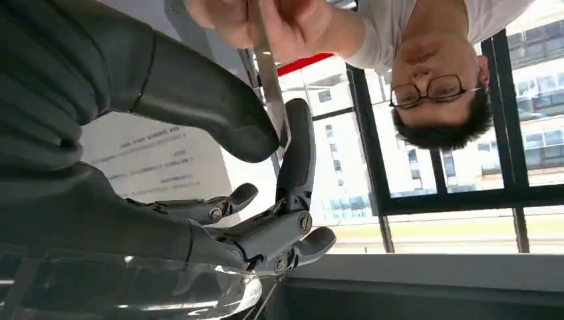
Taking depth into account, point <430, 157> and point <413, 259> are 4ft apart.
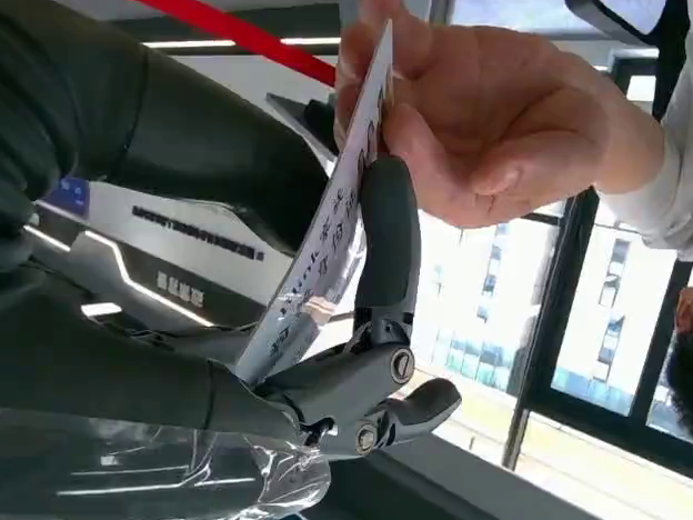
Taking depth into account, point <476, 249> and point <240, 286> are 6ft apart.
